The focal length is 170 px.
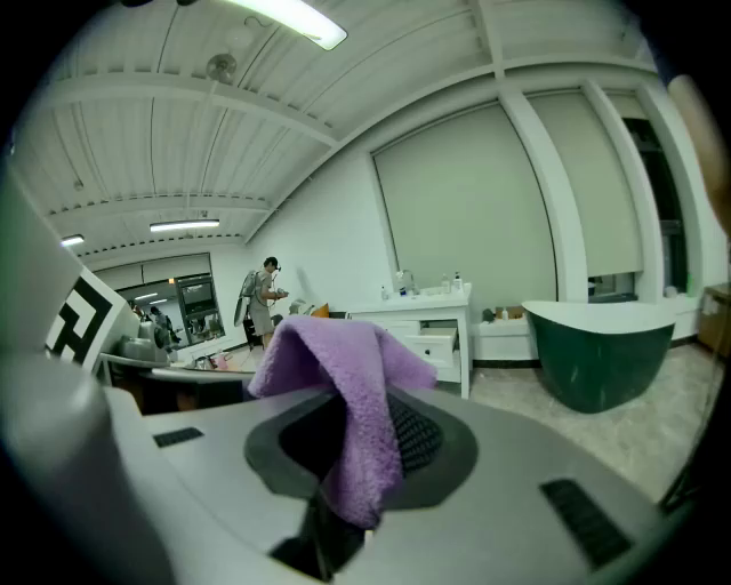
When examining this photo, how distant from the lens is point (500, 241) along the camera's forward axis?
1297mm

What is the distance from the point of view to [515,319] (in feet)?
4.11

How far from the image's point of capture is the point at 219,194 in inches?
81.72

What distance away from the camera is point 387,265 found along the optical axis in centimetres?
180.2

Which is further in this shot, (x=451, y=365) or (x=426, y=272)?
(x=426, y=272)

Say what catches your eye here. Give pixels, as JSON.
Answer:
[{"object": "cloth", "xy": [344, 378]}]

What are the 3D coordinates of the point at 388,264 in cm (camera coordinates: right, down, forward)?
(23.5, -31.9, 180.0)

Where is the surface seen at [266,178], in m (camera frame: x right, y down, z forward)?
(-1.562, -1.811, 2.179)

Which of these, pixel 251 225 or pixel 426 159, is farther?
pixel 251 225

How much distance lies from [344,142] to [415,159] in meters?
0.87

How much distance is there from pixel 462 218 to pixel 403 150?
1.04 meters

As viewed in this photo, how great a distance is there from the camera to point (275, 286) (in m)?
3.39

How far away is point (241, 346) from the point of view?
368.2 centimetres

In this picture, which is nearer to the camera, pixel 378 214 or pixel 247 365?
pixel 378 214

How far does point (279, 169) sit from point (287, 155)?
317mm

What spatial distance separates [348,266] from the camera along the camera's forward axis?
2.12m

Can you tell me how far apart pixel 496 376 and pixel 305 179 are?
346.0 centimetres

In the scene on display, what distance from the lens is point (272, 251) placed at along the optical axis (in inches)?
129.04
